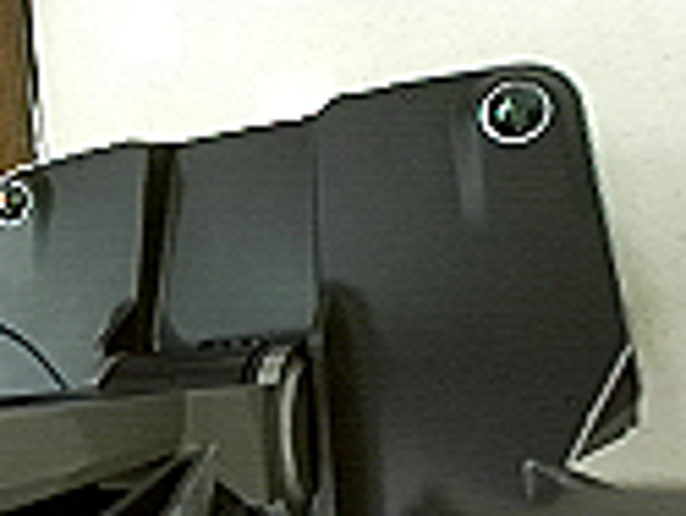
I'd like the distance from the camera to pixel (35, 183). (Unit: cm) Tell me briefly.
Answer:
The distance from the camera to pixel (35, 183) is 54.4cm.
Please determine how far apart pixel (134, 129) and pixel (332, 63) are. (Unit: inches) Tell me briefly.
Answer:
The distance from pixel (134, 129) to pixel (332, 63) is 14.3in.
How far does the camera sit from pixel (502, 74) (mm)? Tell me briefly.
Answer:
The z-distance from the camera to pixel (502, 74) is 429mm.
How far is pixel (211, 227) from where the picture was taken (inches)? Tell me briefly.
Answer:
The distance between the lens and pixel (211, 227) is 20.2in.
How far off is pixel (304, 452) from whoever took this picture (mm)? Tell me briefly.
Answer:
The distance between the lens and pixel (304, 452) is 350mm.
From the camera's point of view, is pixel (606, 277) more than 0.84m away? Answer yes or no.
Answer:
no
